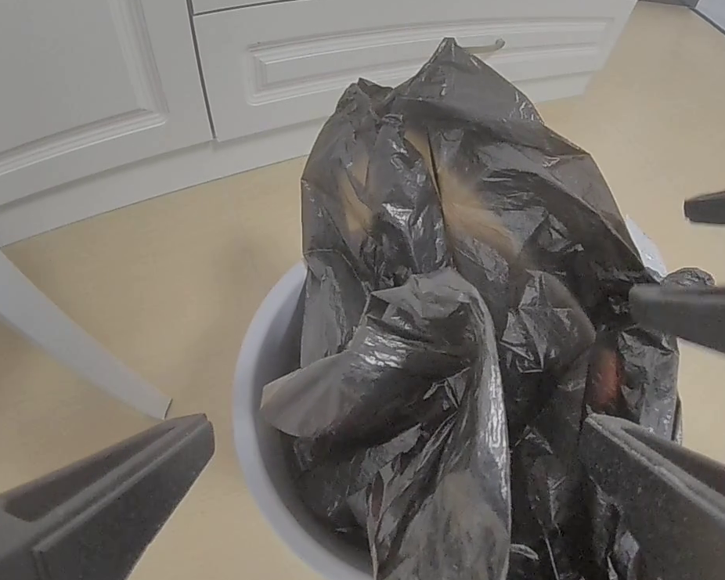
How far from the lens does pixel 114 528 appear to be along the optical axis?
65mm

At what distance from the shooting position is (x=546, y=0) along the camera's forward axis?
19.44 inches

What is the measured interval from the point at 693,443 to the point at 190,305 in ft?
2.264

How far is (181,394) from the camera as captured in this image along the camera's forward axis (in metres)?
0.438

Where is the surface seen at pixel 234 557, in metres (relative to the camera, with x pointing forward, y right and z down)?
(0.366, -0.129, 0.269)

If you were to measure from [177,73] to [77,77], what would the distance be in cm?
11.1

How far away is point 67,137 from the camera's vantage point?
39.7cm

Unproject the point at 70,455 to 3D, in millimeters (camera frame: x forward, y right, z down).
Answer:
(388, -323, 193)

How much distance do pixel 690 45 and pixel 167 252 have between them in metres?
1.944

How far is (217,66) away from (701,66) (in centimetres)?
164.8

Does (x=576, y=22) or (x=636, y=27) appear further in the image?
(x=636, y=27)

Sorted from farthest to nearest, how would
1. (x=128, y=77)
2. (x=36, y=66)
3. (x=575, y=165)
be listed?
(x=128, y=77)
(x=36, y=66)
(x=575, y=165)

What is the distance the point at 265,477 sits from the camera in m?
0.191

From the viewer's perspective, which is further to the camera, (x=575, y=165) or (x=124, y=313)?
(x=124, y=313)

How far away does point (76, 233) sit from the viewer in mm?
515

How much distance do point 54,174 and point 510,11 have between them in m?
0.677

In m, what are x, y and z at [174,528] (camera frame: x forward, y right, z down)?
(0.373, -0.193, 0.248)

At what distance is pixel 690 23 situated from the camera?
4.257 feet

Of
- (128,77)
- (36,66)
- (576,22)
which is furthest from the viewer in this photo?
(576,22)

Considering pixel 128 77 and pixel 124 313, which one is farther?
pixel 124 313

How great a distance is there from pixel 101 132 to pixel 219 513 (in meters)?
0.443

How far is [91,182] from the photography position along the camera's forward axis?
474mm

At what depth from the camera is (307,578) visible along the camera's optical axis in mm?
364
